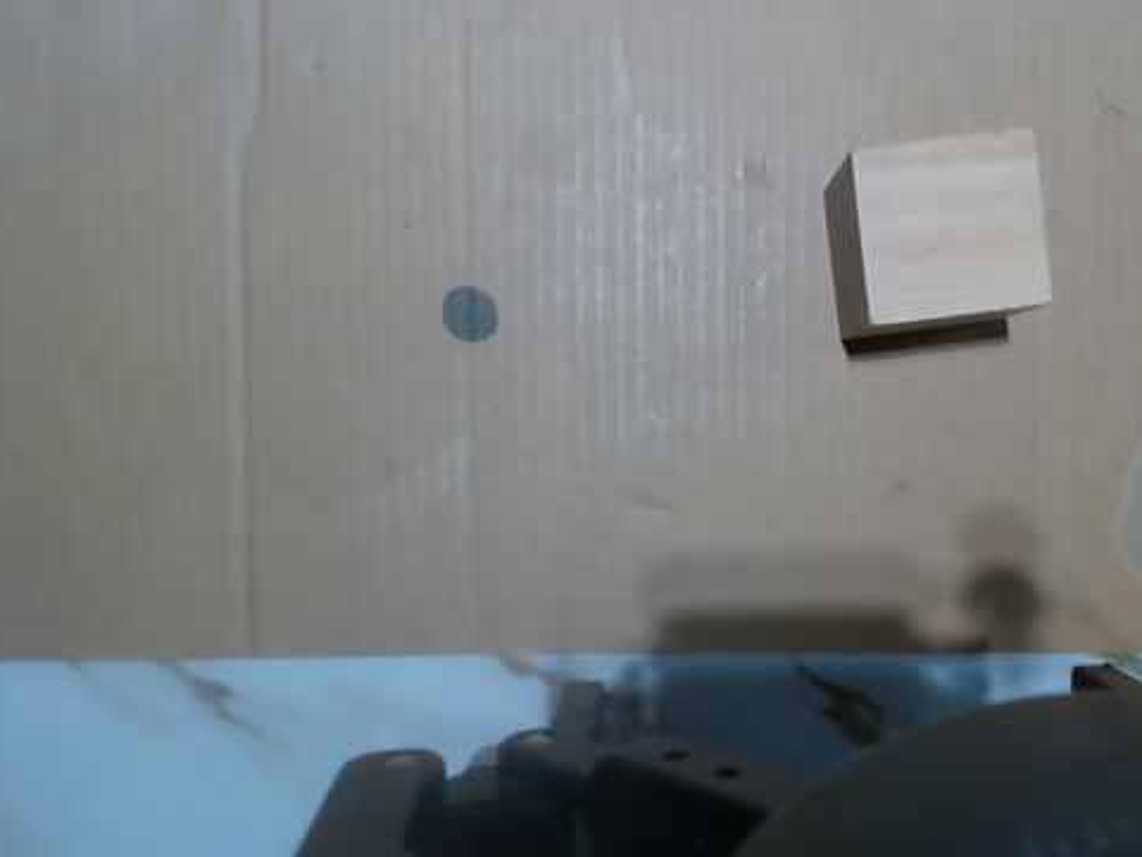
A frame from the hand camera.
Query: How far should the jaws open to grab the tan wooden block at 931,201?
Result: 2.8 inches
Query: From where this photo was taken, how far away is the tan wooden block at 931,201?
Result: 14.0 inches
